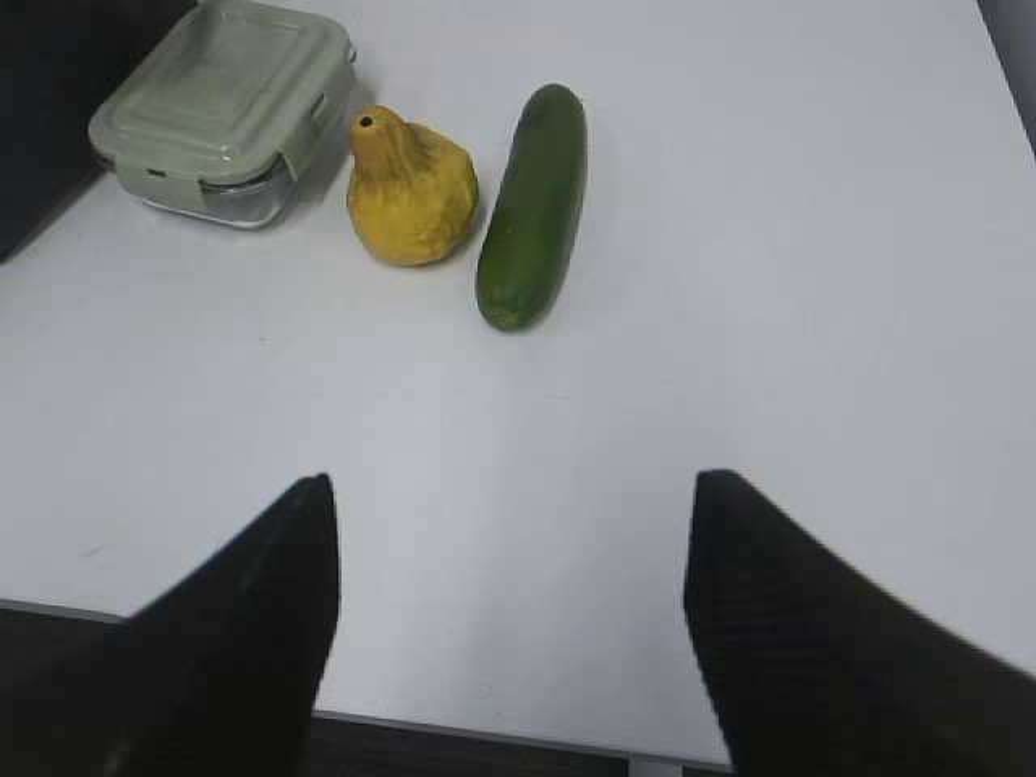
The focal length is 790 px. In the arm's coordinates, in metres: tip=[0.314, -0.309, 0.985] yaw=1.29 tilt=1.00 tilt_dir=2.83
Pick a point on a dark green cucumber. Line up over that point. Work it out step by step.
Dark green cucumber: pixel (533, 201)
Where the gripper would land: (477, 734)
Error right in the picture ≈ 0.024 m
Error up in the picture ≈ 0.241 m
Picture right, in the arm's axes = (cos(yaw), sin(yaw)) = (cos(1.29), sin(1.29)) = (0.277, 0.961)
Picture up, in the arm's axes = (-sin(yaw), cos(yaw)) = (-0.961, 0.277)
Move = error right × picture right + error up × picture up = 0.024 × (0.277, 0.961) + 0.241 × (-0.961, 0.277) = (-0.225, 0.090) m
Goal = tip + move = (0.314, -0.309) + (-0.225, 0.090) = (0.089, -0.219) m
Length of the move = √((-0.225)² + 0.090²) = 0.242 m
Lined up before moving (within 0.02 m)? 0.242 ≥ 0.02, so no
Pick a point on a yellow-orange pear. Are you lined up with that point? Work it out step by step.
Yellow-orange pear: pixel (413, 185)
Where the gripper would land: (477, 734)
Error right in the picture ≈ -0.036 m
Error up in the picture ≈ 0.236 m
Picture right, in the arm's axes = (cos(yaw), sin(yaw)) = (cos(1.29), sin(1.29)) = (0.277, 0.961)
Picture up, in the arm's axes = (-sin(yaw), cos(yaw)) = (-0.961, 0.277)
Move = error right × picture right + error up × picture up = -0.036 × (0.277, 0.961) + 0.236 × (-0.961, 0.277) = (-0.237, 0.031) m
Goal = tip + move = (0.314, -0.309) + (-0.237, 0.031) = (0.077, -0.278) m
Length of the move = √((-0.237)² + 0.031²) = 0.239 m
Lined up (within 0.02 m)? 0.239 ≥ 0.02, so no
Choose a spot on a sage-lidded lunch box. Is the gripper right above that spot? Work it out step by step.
Sage-lidded lunch box: pixel (224, 106)
Where the gripper would land: (477, 734)
Error right in the picture ≈ -0.134 m
Error up in the picture ≈ 0.288 m
Picture right, in the arm's axes = (cos(yaw), sin(yaw)) = (cos(1.29), sin(1.29)) = (0.277, 0.961)
Picture up, in the arm's axes = (-sin(yaw), cos(yaw)) = (-0.961, 0.277)
Move = error right × picture right + error up × picture up = -0.134 × (0.277, 0.961) + 0.288 × (-0.961, 0.277) = (-0.314, -0.049) m
Goal = tip + move = (0.314, -0.309) + (-0.314, -0.049) = (0.000, -0.358) m
Length of the move = √((-0.314)² + (-0.049)²) = 0.318 m
Lined up (within 0.02 m)? 0.318 ≥ 0.02, so no
